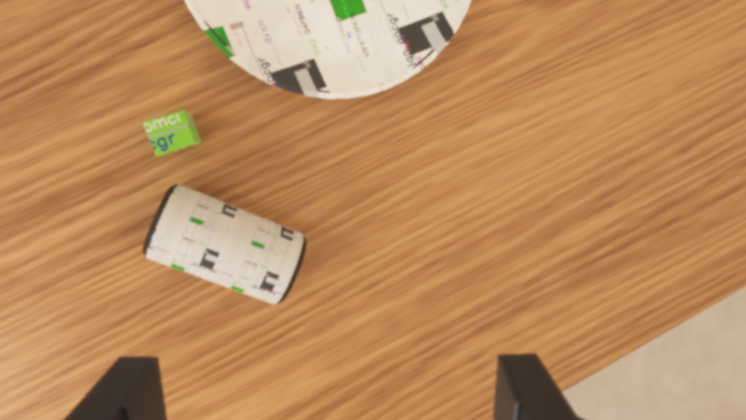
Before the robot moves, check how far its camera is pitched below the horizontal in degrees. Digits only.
76
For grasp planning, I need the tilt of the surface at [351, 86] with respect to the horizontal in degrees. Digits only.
36
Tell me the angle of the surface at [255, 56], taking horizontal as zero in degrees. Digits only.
31
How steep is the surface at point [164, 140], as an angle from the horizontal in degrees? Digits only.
0
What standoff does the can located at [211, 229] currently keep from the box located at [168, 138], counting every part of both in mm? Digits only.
26
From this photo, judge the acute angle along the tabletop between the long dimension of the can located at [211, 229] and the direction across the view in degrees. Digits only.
24
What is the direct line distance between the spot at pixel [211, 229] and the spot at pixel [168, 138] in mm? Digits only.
78
